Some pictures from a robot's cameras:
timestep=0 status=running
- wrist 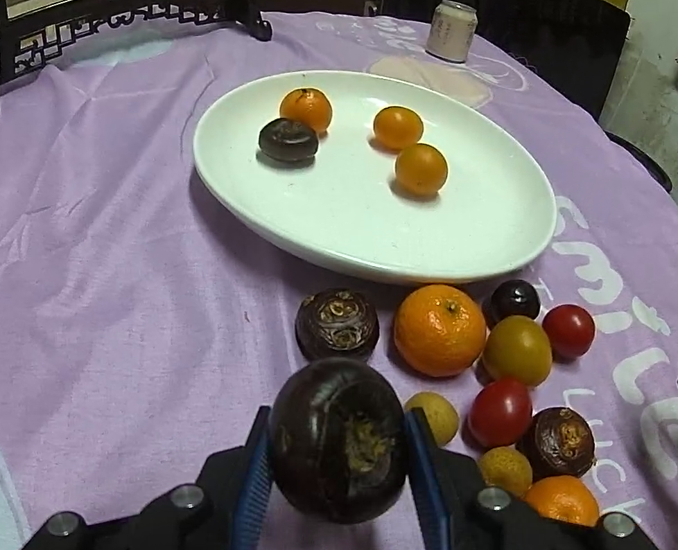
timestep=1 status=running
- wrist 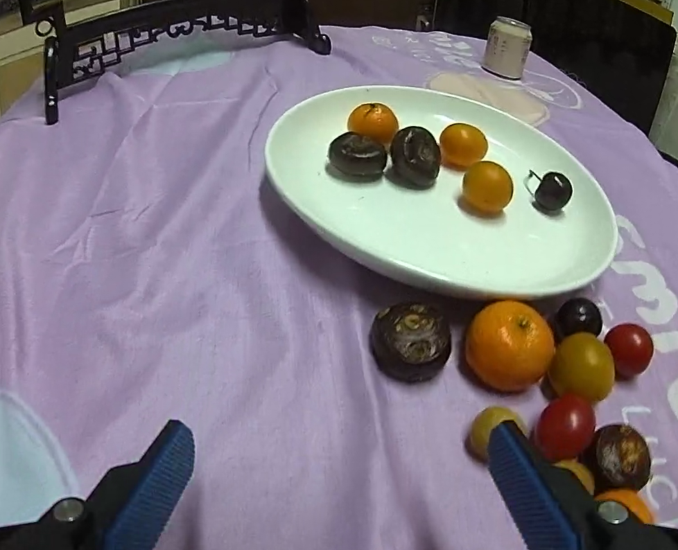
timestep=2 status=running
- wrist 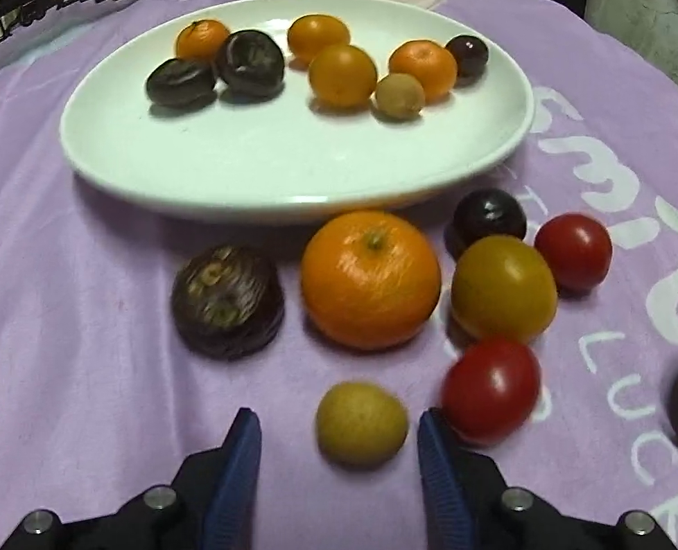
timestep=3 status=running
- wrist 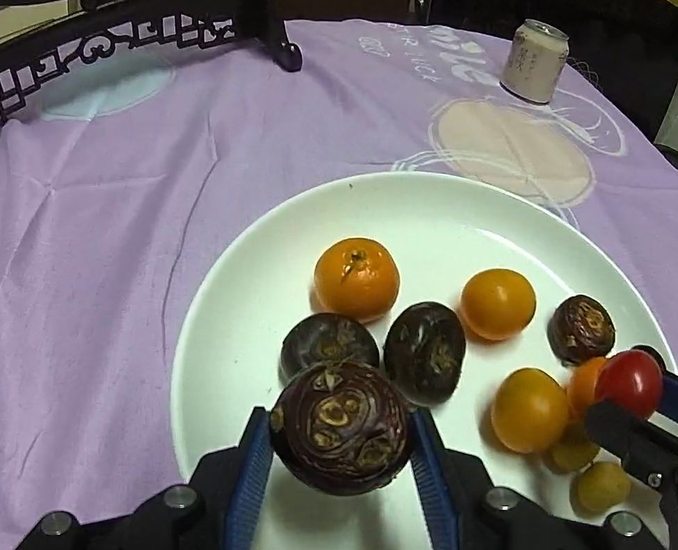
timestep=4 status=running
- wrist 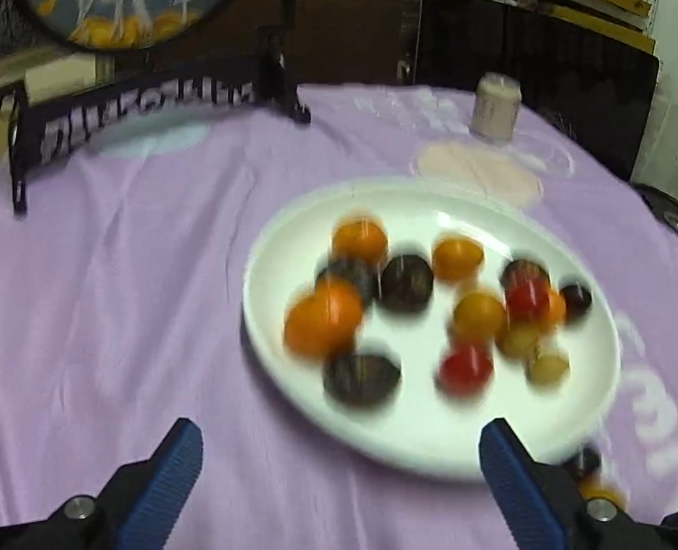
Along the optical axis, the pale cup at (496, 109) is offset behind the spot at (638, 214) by 9.2 centimetres.
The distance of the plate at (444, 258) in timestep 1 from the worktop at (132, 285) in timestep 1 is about 18.2 centimetres.
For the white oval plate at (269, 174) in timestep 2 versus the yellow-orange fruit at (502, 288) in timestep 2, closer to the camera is the yellow-orange fruit.
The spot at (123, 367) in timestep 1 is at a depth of 18.2 centimetres.
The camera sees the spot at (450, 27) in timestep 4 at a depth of 104.8 centimetres.
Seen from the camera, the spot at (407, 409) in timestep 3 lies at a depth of 11.4 centimetres.
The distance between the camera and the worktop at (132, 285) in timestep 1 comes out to 21.9 centimetres.
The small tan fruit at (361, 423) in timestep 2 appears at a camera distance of 10.6 centimetres.
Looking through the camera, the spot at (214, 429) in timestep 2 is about 12.0 centimetres away.
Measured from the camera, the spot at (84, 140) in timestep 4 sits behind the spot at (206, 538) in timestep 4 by 27.8 centimetres.
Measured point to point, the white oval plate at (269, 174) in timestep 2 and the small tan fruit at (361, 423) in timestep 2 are 12.1 centimetres apart.
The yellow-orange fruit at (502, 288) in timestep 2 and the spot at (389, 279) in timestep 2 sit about 3.4 centimetres from each other.
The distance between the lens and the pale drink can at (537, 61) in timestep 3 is 38.9 centimetres.
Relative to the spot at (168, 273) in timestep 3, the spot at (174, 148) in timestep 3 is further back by 8.0 centimetres.
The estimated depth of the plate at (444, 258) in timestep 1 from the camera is 25.1 centimetres.
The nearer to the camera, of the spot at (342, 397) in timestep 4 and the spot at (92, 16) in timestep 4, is the spot at (342, 397) in timestep 4.
